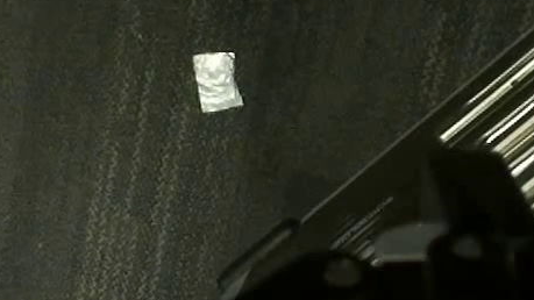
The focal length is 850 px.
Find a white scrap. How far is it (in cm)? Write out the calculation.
Location: (218, 81)
Endpoints: (212, 52), (223, 110)
Size in the image = √((223 − 212)² + (110 − 52)²) = 59 px
Real size ≈ 7.3 cm
Distance = focal length × real size / size in the image = 850 × 7.3 / 59 = 105.2 cm
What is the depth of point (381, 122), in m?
1.04
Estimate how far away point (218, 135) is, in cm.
106.4
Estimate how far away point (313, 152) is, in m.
1.06
